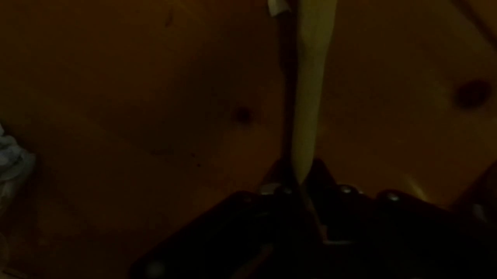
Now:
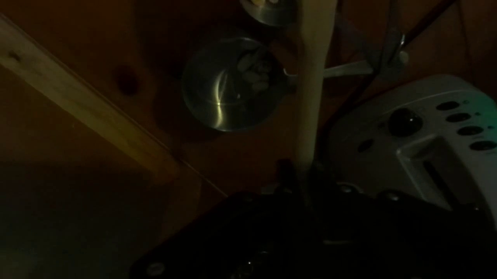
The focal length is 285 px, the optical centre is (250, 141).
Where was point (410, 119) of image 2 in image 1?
out of view
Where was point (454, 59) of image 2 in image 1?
out of view
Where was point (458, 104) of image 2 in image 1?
out of view
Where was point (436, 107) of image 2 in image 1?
out of view
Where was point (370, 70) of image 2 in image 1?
out of view
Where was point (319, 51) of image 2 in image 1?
moved
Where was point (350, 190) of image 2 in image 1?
on the gripper
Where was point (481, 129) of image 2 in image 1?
out of view
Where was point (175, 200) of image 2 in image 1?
out of view
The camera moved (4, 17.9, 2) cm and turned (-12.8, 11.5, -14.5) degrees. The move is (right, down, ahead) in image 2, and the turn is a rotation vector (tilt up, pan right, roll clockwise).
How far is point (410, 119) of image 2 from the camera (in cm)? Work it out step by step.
Match in image 1: out of view, so can't triangulate
Depth by eye ~ 22.5 cm
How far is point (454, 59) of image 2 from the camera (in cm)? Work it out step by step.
Match in image 1: out of view, so can't triangulate
Depth by eye ~ 26.3 cm
